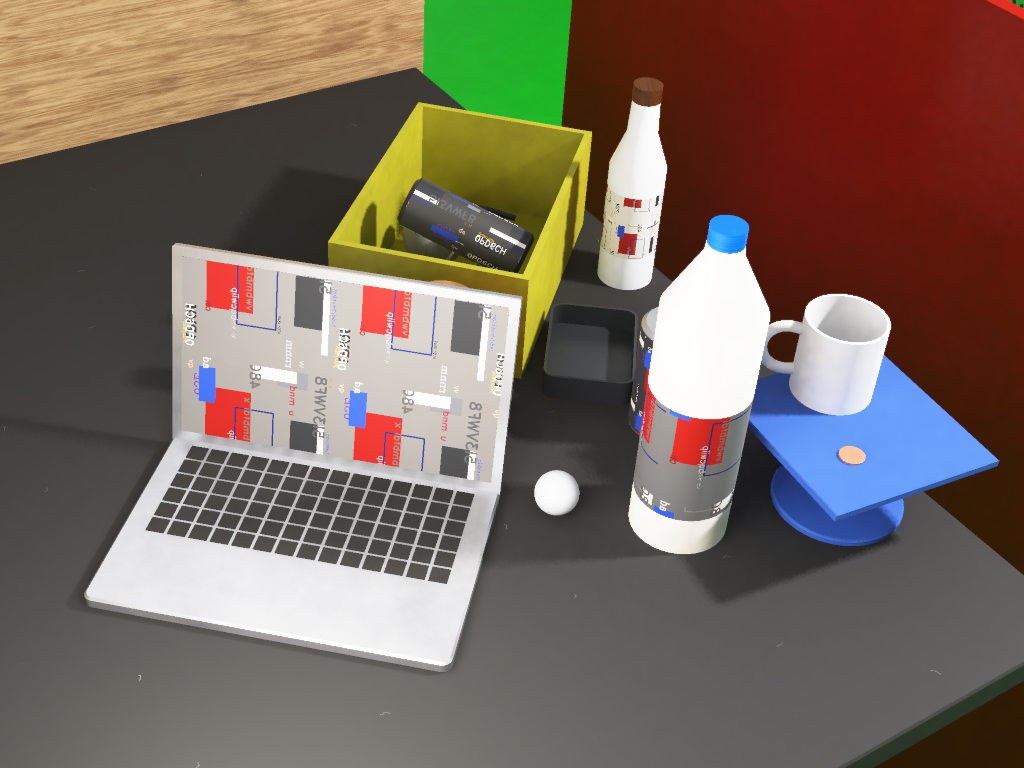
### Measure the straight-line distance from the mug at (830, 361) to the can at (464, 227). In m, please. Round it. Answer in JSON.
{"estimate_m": 0.4}

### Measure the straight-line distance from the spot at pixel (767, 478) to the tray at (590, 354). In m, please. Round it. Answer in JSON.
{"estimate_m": 0.2}

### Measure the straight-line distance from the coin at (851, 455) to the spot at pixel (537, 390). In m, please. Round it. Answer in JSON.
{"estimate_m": 0.3}

